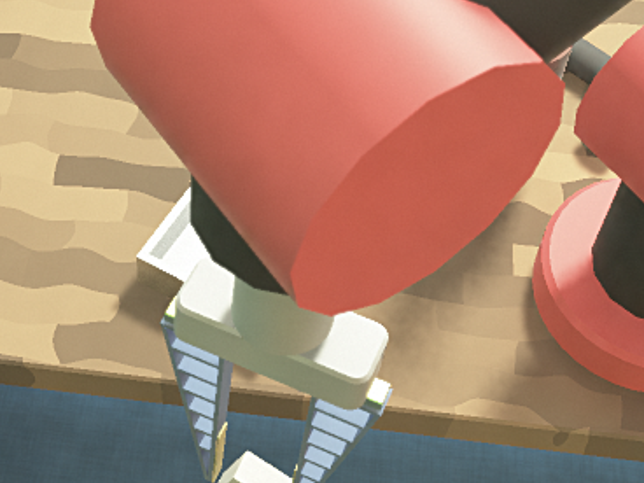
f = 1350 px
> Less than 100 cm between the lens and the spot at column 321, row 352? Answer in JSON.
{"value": true}
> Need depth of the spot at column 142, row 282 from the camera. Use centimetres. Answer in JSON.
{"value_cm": 83.8}
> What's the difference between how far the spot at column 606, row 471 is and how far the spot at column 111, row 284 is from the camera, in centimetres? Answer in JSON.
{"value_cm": 83.1}
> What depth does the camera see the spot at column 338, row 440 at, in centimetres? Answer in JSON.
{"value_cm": 61.7}
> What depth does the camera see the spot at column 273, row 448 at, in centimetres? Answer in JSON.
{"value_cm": 164.6}
